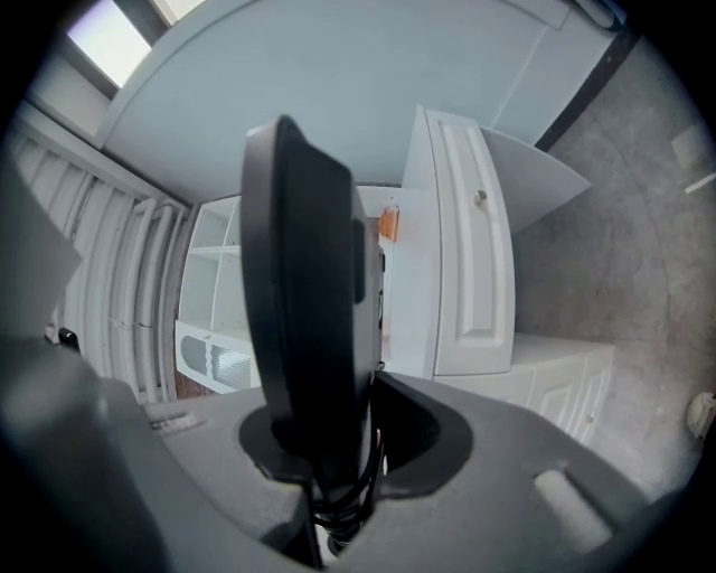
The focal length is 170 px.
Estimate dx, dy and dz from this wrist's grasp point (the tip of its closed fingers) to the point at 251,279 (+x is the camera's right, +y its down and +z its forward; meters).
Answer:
(-0.021, -0.055, -0.068)

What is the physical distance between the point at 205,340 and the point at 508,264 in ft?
3.66

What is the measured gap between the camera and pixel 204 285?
0.82m

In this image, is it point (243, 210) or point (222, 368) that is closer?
point (243, 210)

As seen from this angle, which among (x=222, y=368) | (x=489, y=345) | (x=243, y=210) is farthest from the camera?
(x=222, y=368)

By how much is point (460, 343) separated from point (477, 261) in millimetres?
136

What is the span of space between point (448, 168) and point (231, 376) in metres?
1.04

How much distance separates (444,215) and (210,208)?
1.23 meters

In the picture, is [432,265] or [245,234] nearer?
[245,234]

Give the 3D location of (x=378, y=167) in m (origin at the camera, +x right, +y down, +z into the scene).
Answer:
(0.110, -0.718, 0.887)

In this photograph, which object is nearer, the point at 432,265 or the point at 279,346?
the point at 279,346

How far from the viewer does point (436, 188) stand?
0.868 ft

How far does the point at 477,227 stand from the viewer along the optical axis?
0.823 feet

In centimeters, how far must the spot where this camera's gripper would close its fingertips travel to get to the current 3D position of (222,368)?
87.4

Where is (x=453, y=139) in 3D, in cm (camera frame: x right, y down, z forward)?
(20.8, -33.1, 27.8)

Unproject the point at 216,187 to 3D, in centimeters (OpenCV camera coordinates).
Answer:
(-116.4, -81.0, 100.8)

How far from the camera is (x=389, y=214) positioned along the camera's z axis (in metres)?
0.73

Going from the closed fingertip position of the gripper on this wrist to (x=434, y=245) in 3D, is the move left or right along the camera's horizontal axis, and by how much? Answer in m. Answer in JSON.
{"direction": "right", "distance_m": 0.126}

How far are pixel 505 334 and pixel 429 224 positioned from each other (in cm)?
23.5

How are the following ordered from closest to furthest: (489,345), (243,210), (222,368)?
(243,210), (489,345), (222,368)

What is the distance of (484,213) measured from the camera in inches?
9.94

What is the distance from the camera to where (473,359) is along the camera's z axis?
0.764 ft

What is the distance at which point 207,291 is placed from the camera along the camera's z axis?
0.85 metres

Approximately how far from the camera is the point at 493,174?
26.1cm

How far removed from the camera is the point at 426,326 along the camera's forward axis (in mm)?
254

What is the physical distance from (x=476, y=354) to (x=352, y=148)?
1.05 m

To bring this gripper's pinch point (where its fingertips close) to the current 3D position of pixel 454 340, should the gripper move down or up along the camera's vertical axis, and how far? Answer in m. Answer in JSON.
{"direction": "down", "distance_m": 0.030}
